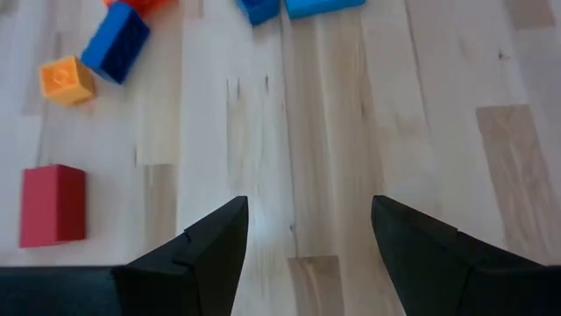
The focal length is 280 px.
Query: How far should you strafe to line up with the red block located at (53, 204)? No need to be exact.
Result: Left 19 centimeters.
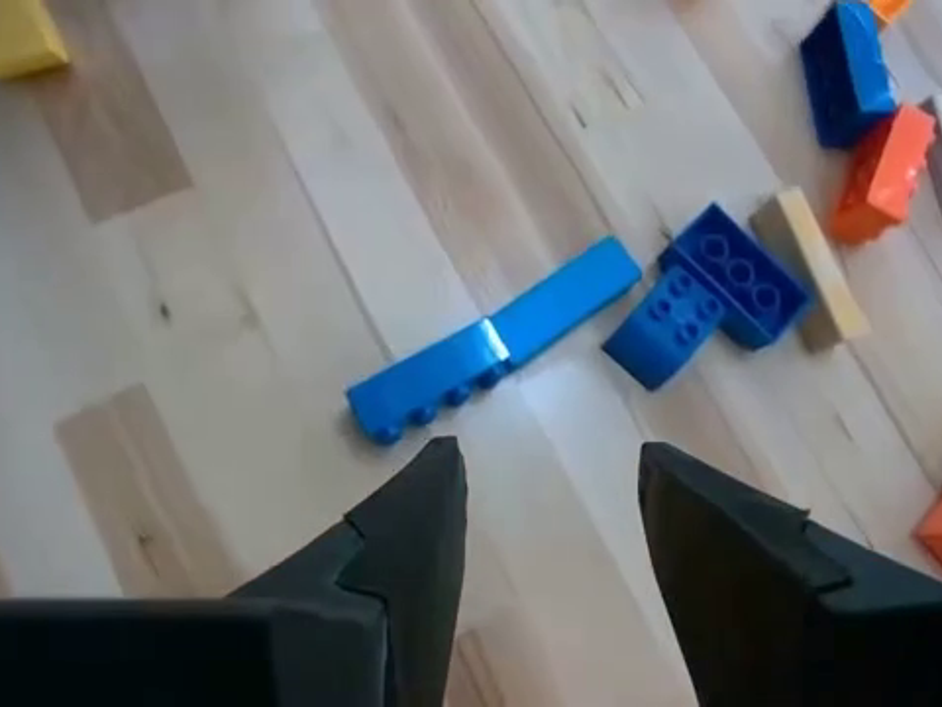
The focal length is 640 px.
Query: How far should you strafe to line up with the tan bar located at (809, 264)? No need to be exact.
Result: Right 13 centimeters.
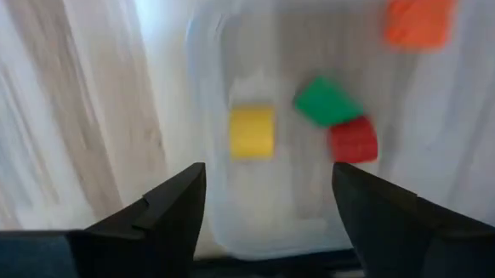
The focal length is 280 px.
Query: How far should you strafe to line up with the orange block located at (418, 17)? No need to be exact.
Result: Right 9 centimeters.
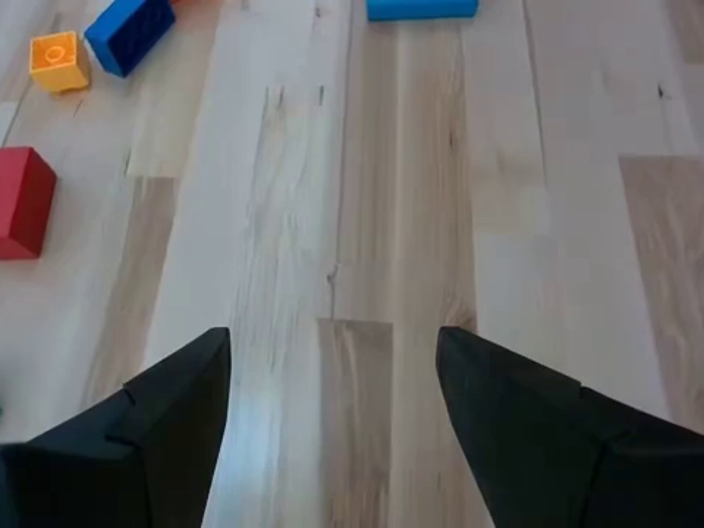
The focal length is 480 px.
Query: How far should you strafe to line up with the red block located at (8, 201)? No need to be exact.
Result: Left 17 centimeters.
